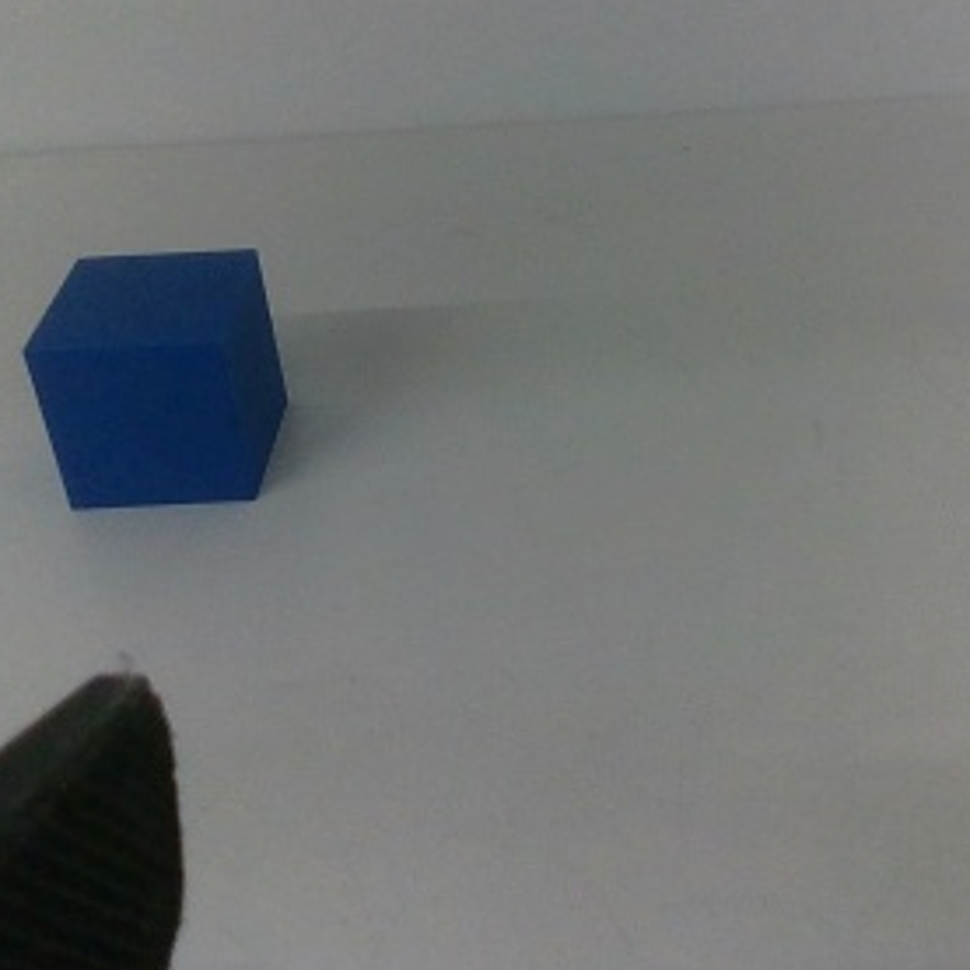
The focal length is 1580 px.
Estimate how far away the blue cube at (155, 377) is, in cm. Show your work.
True size ≈ 6.8 cm
Endpoints: (149, 257), (162, 502)
Size in pixels = sqrt((162 - 149)^2 + (502 - 257)^2) = 245 px
Distance from the camera = focal length * true size / size in pixels = 1580 * 6.8 / 245 = 43.9 cm
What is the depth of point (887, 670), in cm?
35.4
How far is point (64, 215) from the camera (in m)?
0.59
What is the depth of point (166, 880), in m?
0.12
